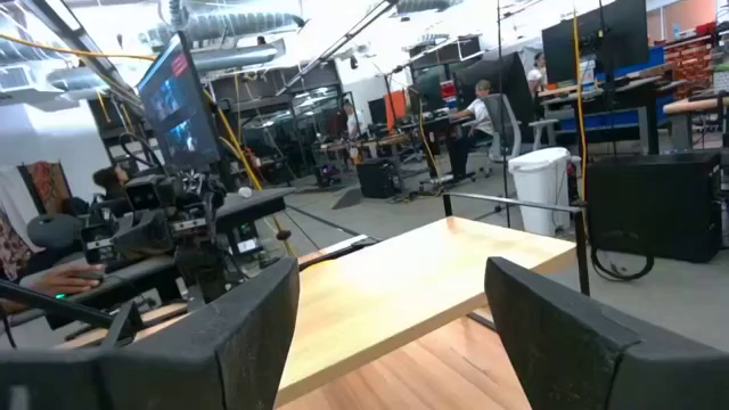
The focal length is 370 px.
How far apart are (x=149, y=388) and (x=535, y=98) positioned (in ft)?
11.783

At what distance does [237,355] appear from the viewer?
6.4 centimetres

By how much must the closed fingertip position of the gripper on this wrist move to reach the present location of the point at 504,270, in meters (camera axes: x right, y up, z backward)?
(0.026, 0.002, 0.015)

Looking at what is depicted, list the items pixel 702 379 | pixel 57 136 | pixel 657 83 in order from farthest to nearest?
1. pixel 57 136
2. pixel 657 83
3. pixel 702 379

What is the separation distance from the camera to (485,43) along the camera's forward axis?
4.408 meters

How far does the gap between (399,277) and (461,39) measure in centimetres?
475.8

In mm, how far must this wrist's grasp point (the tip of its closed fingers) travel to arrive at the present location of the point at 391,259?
311

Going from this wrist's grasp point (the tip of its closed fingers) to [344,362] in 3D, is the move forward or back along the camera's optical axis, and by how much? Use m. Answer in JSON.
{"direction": "forward", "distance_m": 0.145}

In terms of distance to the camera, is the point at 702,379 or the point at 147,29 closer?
the point at 702,379

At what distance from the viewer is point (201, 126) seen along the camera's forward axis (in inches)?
41.35

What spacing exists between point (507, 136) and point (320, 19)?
2.534 meters

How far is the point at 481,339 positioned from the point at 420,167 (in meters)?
4.184

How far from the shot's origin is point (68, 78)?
335.5 cm

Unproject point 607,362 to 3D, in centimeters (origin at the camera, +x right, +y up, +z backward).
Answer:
(4.1, -2.6, -6.1)

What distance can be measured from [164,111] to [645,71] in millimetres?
2993

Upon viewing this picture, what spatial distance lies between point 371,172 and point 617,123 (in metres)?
2.556

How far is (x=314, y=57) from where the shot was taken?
4390 mm

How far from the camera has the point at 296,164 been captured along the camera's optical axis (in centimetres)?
464.3

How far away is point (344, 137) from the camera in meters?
4.593

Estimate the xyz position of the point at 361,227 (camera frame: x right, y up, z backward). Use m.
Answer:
(0.004, -0.208, -3.694)

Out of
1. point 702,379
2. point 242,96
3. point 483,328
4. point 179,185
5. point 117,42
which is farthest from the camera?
point 242,96

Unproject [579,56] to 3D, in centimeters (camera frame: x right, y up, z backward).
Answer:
(148.9, 102.5, -248.1)

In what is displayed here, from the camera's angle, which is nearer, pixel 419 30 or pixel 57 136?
pixel 57 136

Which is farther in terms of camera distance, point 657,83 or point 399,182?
point 399,182

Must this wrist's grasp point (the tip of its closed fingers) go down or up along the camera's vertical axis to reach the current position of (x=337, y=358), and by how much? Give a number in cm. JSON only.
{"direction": "down", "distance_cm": 8.8}

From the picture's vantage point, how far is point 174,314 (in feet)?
2.508

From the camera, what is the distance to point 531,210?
2.754 m
